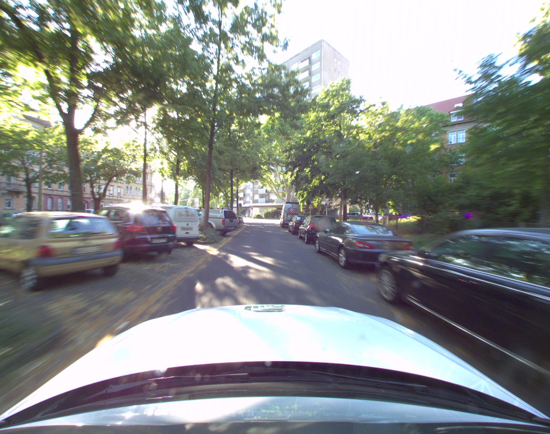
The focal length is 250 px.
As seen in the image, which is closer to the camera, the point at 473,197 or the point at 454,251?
the point at 454,251

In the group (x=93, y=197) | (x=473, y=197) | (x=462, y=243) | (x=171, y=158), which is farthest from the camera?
(x=93, y=197)

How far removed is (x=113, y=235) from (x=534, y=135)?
34.4ft

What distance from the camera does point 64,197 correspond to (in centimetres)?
4347

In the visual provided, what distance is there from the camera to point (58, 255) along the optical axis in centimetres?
446

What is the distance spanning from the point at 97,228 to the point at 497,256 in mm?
6471

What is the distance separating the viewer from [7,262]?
4.92 metres

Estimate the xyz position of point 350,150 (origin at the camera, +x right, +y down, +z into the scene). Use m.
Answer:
(3.75, -3.32, 12.68)

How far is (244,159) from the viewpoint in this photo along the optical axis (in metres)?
23.7

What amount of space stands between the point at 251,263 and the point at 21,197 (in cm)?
4677

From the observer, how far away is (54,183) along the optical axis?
89.5 feet

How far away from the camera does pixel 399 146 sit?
1238 centimetres

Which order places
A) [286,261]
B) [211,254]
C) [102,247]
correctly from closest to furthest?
[102,247] → [286,261] → [211,254]

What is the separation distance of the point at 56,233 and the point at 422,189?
14.4 meters

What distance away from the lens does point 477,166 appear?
268 inches

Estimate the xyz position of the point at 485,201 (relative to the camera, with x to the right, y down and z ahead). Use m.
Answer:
(7.73, -0.57, 9.60)

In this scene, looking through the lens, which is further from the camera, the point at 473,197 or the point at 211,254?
the point at 473,197

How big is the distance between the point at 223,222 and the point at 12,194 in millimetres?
39273

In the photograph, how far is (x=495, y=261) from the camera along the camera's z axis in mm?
2708

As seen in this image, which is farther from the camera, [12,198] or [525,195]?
[12,198]

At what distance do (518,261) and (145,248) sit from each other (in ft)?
24.9

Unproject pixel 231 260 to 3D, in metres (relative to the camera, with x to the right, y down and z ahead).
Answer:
(-1.45, 1.37, 8.00)

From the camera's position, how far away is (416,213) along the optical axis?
43.6 feet
